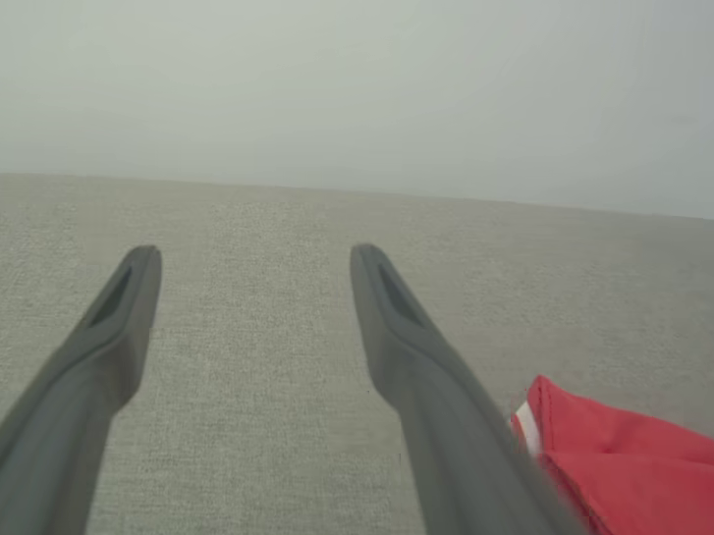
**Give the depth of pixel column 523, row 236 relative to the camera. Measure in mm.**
445 millimeters

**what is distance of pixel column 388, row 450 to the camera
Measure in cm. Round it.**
24 centimeters

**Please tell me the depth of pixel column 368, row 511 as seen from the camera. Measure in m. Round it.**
0.22 meters

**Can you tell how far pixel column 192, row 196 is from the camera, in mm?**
414 millimeters

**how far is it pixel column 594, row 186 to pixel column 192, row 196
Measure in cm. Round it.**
58 centimeters

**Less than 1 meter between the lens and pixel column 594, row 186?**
Yes

